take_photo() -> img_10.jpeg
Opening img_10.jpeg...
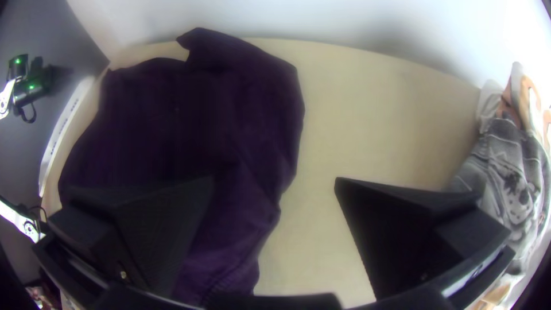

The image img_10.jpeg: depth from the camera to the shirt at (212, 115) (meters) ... 0.206
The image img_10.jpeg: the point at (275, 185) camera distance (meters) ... 0.171
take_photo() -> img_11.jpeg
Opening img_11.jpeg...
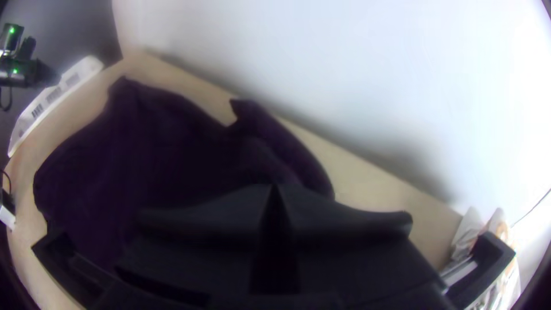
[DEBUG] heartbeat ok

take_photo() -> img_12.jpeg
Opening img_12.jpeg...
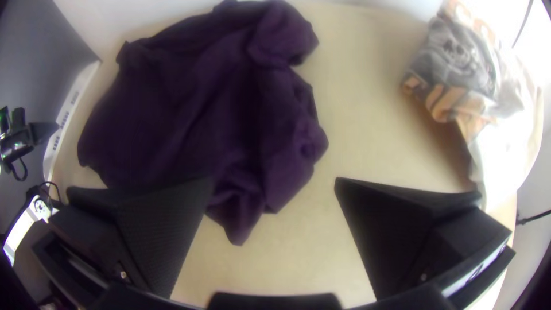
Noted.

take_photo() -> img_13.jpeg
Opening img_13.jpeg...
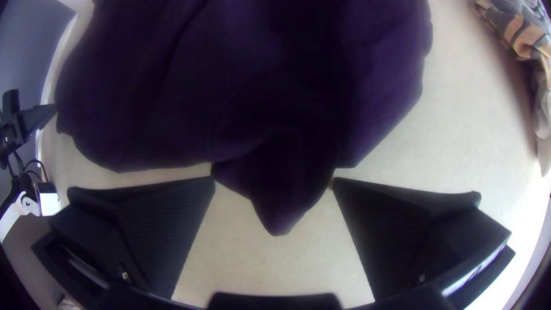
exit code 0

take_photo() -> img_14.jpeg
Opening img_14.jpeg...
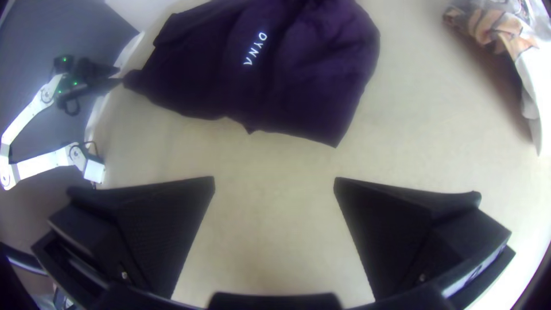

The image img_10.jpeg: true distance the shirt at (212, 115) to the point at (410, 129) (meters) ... 0.228
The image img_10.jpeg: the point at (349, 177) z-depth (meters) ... 0.184
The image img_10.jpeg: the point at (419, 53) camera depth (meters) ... 0.327
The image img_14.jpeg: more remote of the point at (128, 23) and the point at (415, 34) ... point at (128, 23)
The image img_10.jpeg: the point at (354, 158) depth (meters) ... 0.192
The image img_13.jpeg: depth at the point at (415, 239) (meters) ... 0.041
